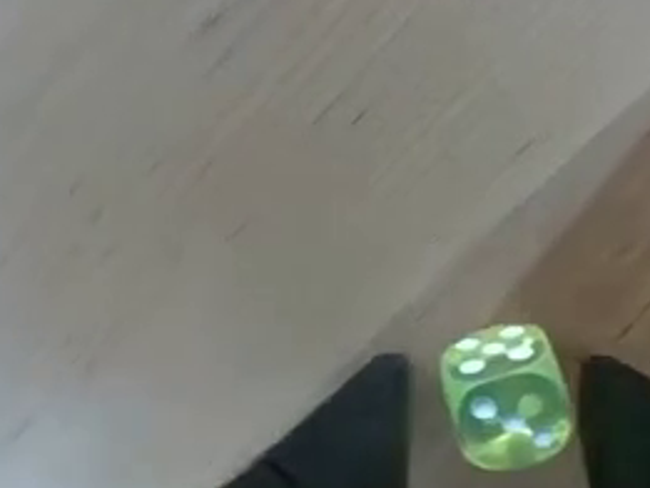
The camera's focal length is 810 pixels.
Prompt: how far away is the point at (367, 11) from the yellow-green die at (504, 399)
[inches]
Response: 2.0 inches

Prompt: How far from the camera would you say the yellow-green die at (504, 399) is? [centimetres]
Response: 10.1 centimetres

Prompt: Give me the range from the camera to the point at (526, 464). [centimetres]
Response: 10.4 centimetres

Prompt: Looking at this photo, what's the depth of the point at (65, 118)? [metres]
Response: 0.101 metres

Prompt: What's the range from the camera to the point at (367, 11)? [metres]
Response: 0.095 metres

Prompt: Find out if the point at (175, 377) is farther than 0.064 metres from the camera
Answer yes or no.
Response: yes

